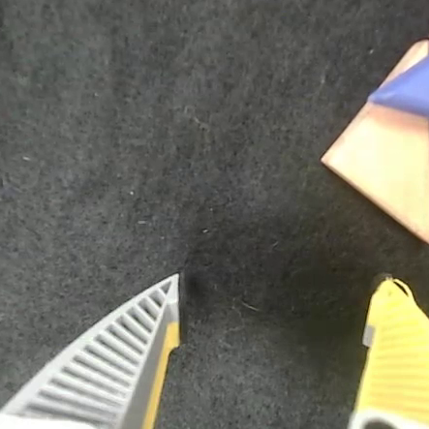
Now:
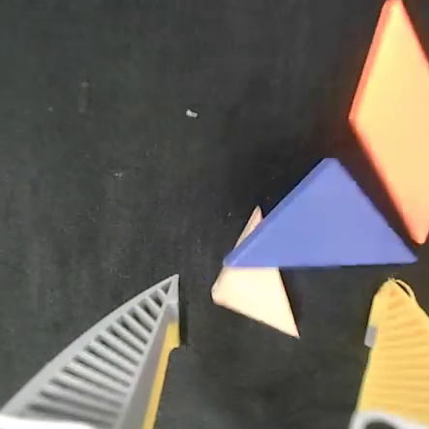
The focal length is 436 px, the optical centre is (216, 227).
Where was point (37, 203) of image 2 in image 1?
out of view
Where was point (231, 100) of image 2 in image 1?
out of view
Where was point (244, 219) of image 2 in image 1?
[390, 56]
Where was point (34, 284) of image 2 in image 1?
[70, 105]
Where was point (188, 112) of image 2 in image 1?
out of view
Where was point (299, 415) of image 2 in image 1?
hidden
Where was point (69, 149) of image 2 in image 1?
out of view
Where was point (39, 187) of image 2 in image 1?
out of view
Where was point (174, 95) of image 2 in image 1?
out of view
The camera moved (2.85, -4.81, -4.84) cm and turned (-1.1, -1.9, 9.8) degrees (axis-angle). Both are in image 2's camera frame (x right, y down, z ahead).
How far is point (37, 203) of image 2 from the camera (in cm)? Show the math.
Same point in image 1: out of view, so can't triangulate
Estimated depth ≈ 15.3 cm
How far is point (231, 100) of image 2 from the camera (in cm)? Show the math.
Same point in image 1: out of view, so can't triangulate
Estimated depth ≈ 14.2 cm
